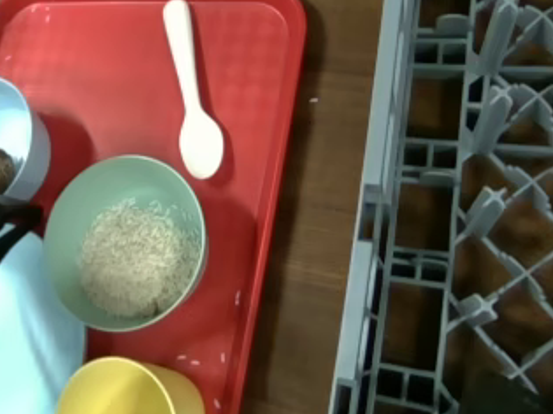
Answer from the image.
The spot at (213,64) has a depth from the camera of 43.8 centimeters.
The spot at (43,97) and the spot at (297,95) sit about 21.9 centimeters from each other.
In this image, the depth of the spot at (430,11) is roughly 40.8 centimeters.
Measured from the camera, the farther of the spot at (399,272) and the spot at (179,109) is the spot at (179,109).
